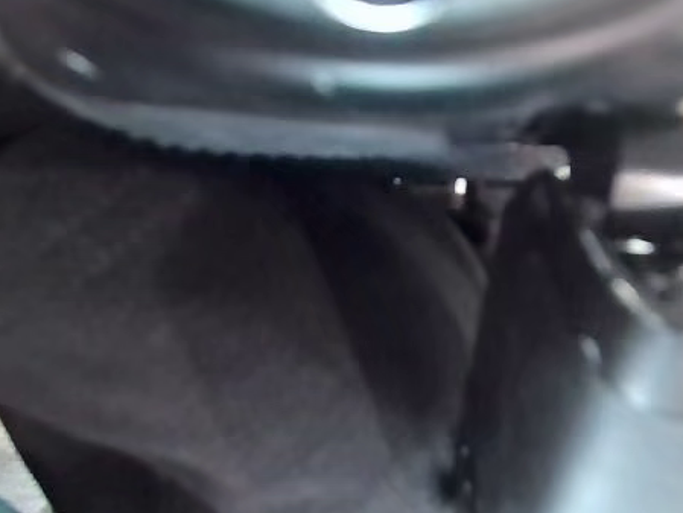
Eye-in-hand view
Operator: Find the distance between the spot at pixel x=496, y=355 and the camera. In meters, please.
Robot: 0.064 meters
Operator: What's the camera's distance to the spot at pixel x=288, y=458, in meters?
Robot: 0.073 meters
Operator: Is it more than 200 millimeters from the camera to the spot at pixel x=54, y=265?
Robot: No
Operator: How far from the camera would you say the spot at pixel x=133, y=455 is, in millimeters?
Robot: 80 millimeters
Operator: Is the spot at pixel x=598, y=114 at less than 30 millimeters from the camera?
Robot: No
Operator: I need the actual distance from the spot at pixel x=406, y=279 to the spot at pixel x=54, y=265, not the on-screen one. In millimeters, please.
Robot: 55 millimeters
